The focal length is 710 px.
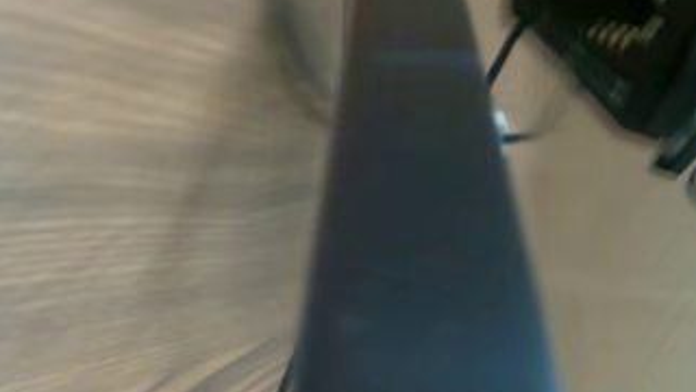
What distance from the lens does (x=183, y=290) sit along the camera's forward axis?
0.34 meters

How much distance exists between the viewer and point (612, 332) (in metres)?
0.90

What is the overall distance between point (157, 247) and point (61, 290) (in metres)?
0.05

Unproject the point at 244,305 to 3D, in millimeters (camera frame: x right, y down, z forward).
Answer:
(-56, 59, 379)

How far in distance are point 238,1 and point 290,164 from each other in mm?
98

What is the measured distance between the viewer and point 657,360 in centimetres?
87.6

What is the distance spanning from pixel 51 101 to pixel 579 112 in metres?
0.77

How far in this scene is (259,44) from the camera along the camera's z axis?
15.20 inches

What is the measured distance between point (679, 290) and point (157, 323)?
2.416 ft

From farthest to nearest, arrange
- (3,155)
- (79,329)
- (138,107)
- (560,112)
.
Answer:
(560,112) → (138,107) → (79,329) → (3,155)

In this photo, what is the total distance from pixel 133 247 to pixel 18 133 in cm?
7.3

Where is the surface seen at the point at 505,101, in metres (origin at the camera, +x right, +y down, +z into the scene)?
(0.182, -0.109, 0.820)

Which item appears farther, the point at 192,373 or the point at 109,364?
the point at 192,373

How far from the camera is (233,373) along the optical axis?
37.1 centimetres

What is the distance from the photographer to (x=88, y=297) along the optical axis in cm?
28.4

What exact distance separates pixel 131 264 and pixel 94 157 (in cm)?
5.0

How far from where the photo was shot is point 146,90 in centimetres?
31.2

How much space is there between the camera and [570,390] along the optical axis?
36.55 inches

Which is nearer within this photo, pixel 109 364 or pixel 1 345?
pixel 1 345

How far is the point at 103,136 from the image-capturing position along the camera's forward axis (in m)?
0.29

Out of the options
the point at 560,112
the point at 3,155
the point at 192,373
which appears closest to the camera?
the point at 3,155

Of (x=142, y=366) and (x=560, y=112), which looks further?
(x=560, y=112)

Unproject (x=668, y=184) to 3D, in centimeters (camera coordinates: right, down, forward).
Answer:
(39.3, -1.4, 86.4)
